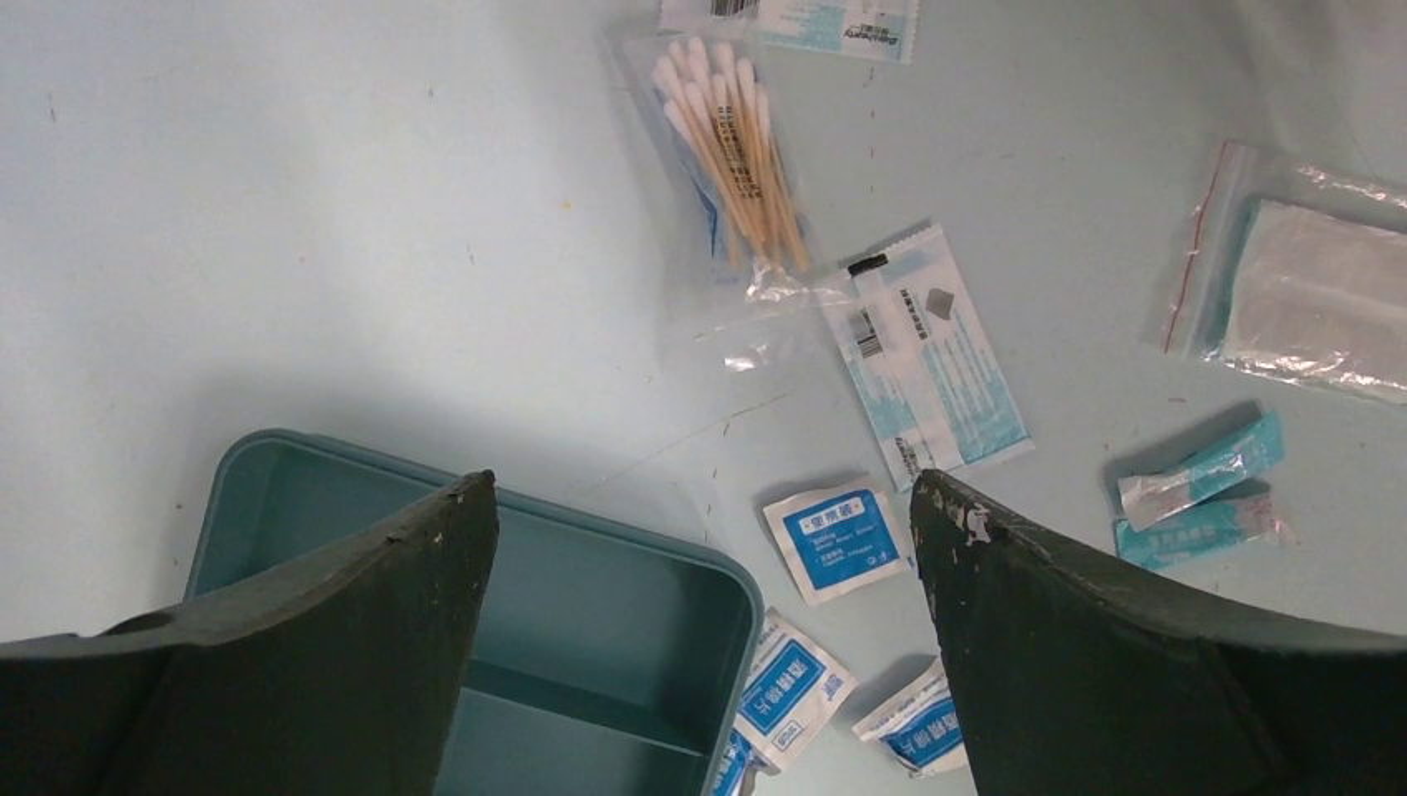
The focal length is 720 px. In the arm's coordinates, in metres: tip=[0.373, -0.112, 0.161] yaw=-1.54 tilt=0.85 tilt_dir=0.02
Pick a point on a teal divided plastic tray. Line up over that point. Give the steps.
Teal divided plastic tray: pixel (581, 630)
Where the gripper would land: (700, 437)
Gap right in the image ≈ -0.051 m
Gap up in the image ≈ -0.080 m
Image right, in the arm's axes = (cos(yaw), sin(yaw)) = (cos(-1.54), sin(-1.54)) = (0.031, -1.000)
Image up, in the arm's axes = (-sin(yaw), cos(yaw)) = (1.000, 0.031)
Move = gap right × image right + gap up × image up = -0.051 × (0.031, -1.000) + (-0.080) × (1.000, 0.031) = (-0.082, 0.049) m
Goal = tip + move = (0.373, -0.112) + (-0.082, 0.049) = (0.291, -0.063) m
Length of the move = √((-0.082)² + 0.049²) = 0.096 m
Already lined up (within 0.02 m)? 0.096 ≥ 0.02, so no
